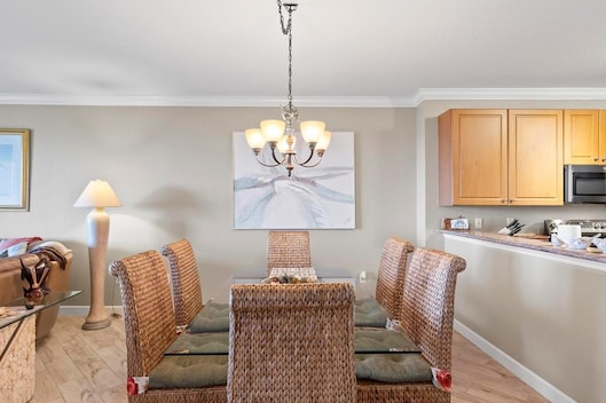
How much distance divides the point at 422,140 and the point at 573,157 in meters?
1.48

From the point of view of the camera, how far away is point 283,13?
208 centimetres

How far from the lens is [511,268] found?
245 cm

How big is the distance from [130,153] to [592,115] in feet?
16.2

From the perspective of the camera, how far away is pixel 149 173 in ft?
12.0

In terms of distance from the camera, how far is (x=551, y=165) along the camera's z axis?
10.9 feet

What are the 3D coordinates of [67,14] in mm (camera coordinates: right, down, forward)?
(-1539, -1221, 2106)

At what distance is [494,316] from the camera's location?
8.68 ft

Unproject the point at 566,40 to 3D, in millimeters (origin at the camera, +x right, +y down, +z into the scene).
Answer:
(1996, -1220, 2456)

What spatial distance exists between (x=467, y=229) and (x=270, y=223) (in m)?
2.10

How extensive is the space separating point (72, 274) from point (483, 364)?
4199 millimetres

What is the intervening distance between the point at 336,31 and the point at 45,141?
3452mm

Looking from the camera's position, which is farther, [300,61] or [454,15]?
[300,61]

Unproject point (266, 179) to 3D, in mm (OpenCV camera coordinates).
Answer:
(-414, -252, 3637)

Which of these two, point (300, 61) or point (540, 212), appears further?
point (540, 212)

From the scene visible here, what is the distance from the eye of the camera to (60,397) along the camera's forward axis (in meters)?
2.10

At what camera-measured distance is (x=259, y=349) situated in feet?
3.14

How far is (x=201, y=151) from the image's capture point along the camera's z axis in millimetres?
3685

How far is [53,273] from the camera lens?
289cm

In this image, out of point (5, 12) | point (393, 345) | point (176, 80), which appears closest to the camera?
point (393, 345)

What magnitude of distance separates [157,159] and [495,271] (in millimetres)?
3541

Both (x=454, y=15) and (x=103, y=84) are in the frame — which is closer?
(x=454, y=15)

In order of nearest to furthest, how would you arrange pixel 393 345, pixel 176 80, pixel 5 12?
pixel 393 345 < pixel 5 12 < pixel 176 80
